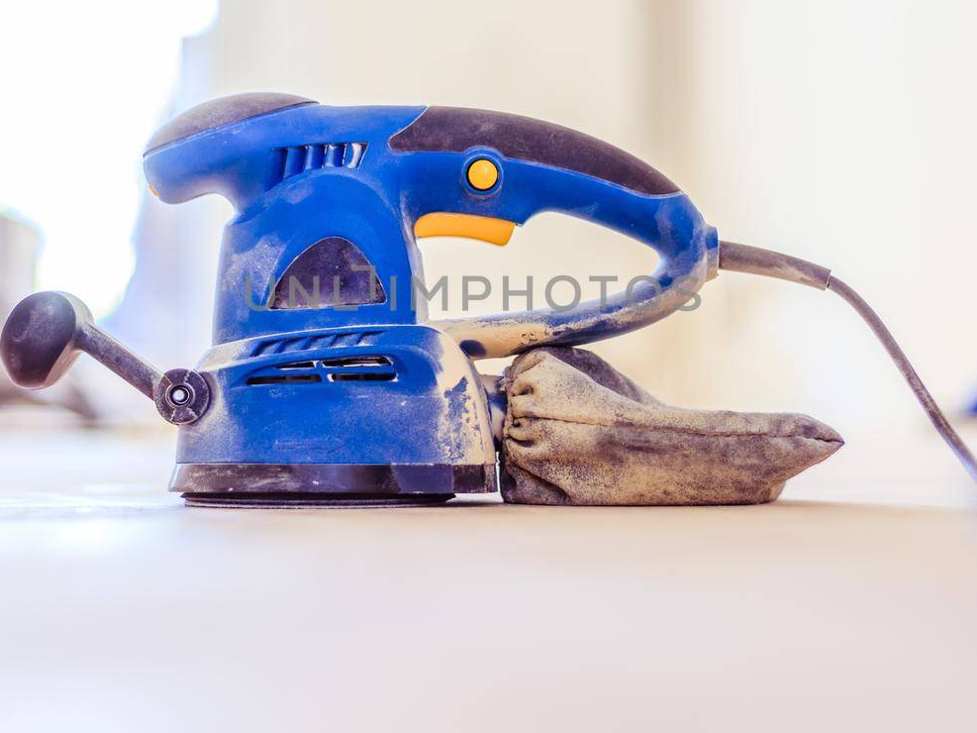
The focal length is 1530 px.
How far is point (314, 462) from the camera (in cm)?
66.4
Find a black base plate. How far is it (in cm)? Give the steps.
Pixel: (313, 500)
Edge pixels: (183, 497), (449, 497)
Apparent size = 449 − 183 = 266 px
True size ≈ 11.8 cm
Depth = focal length × true size ÷ apparent size = 1530 × 11.8 ÷ 266 = 67.9 cm
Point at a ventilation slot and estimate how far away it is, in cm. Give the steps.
Pixel: (329, 370)
Edge pixels: (244, 378), (397, 366)
Apparent size = √((397 − 244)² + (378 − 366)²) = 153 px
True size ≈ 6.6 cm
Depth = focal length × true size ÷ apparent size = 1530 × 6.6 ÷ 153 = 66.0 cm
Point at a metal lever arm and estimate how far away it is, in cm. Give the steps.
Pixel: (77, 334)
Edge pixels: (4, 323), (210, 404)
Apparent size = √((210 − 4)² + (404 − 323)²) = 221 px
True size ≈ 9.5 cm
Depth = focal length × true size ÷ apparent size = 1530 × 9.5 ÷ 221 = 65.8 cm
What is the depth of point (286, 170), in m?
0.71
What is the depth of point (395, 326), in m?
0.68
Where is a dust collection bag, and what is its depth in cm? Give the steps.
Pixel: (639, 441)
Edge pixels: (506, 425), (830, 457)
Apparent size = √((830 − 506)² + (457 − 425)²) = 326 px
True size ≈ 14.7 cm
Depth = focal length × true size ÷ apparent size = 1530 × 14.7 ÷ 326 = 69.0 cm
